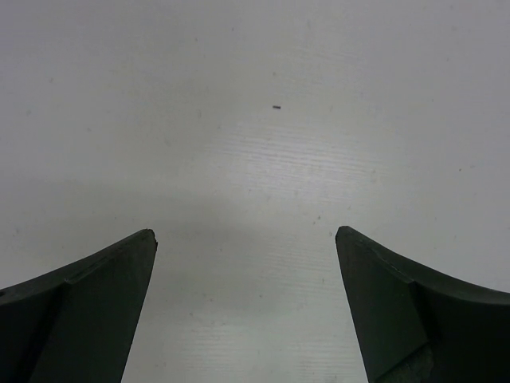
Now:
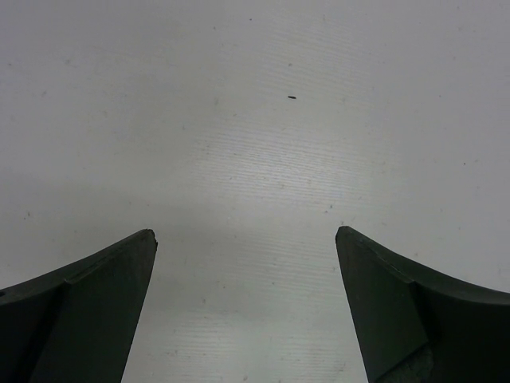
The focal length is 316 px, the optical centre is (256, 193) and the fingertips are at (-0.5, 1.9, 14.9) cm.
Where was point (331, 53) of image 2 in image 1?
[315, 61]
